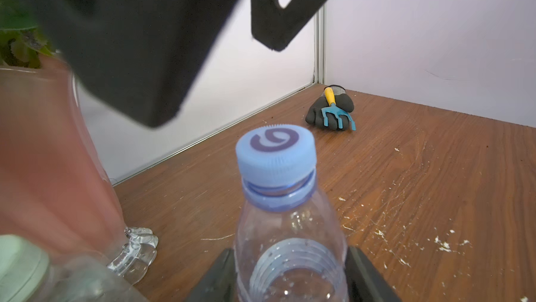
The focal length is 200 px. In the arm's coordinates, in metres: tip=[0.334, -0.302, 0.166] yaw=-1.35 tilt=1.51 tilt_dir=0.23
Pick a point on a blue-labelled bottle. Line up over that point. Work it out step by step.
Blue-labelled bottle: at (273, 165)
Where the gripper would land: (286, 253)
Gap right in the picture ≈ 0.000 m
Gap up in the picture ≈ 0.000 m
Picture right, in the arm's axes = (cos(yaw), sin(yaw)) = (cos(-1.35), sin(-1.35)) = (0.219, -0.976)
Picture up, in the arm's axes = (-sin(yaw), cos(yaw)) = (0.976, 0.219)
Move = gap right · picture right + gap up · picture up = 0.000 · (0.219, -0.976) + 0.000 · (0.976, 0.219) = (0.000, 0.000) m
Target = tip + move = (0.334, -0.302) + (0.000, 0.000) = (0.334, -0.302) m
Length of the move = √(0.000² + 0.000²) = 0.000 m
Lined up to begin with (within 0.02 m)? 0.000 < 0.02, so yes
